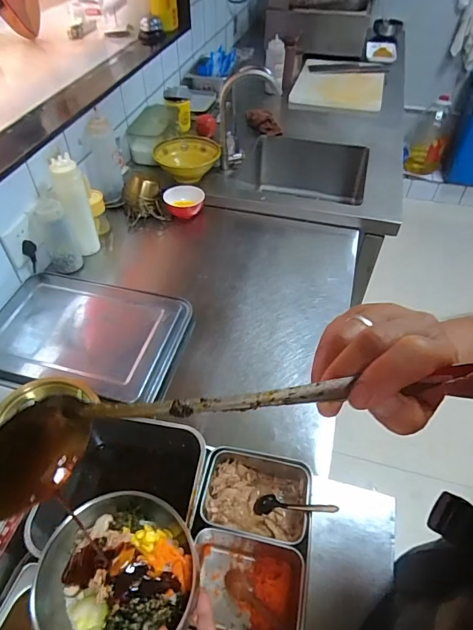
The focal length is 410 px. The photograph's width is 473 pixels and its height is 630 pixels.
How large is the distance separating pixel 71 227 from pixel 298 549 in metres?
0.777

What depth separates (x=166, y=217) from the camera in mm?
1094

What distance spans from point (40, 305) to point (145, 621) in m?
0.672

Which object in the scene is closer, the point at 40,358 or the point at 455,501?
the point at 455,501

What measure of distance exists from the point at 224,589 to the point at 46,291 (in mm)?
660

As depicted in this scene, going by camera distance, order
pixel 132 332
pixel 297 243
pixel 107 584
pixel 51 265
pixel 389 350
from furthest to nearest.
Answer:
pixel 297 243 > pixel 51 265 > pixel 132 332 > pixel 107 584 > pixel 389 350

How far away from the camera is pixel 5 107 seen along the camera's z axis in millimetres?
1291

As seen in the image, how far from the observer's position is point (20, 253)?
86.6cm

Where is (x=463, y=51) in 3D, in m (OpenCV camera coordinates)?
(1.066, -1.240, 2.083)

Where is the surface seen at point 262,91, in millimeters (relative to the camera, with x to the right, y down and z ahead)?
(95, -828, 1591)

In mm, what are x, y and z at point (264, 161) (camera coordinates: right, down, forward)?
(89, -505, 1404)

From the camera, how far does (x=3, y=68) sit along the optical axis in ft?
4.278

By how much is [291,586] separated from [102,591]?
0.271 meters

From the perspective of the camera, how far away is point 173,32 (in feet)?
4.882

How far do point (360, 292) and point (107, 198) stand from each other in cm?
73.7

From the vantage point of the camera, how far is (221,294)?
3.043 feet

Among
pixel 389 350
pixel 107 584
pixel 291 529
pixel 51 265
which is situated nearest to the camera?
pixel 389 350

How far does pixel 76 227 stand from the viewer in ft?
3.037

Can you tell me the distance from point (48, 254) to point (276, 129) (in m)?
0.877

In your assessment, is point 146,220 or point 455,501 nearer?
point 455,501

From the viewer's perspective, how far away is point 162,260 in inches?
43.29

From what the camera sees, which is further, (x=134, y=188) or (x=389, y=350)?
(x=134, y=188)

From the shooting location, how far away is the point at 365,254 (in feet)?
3.615
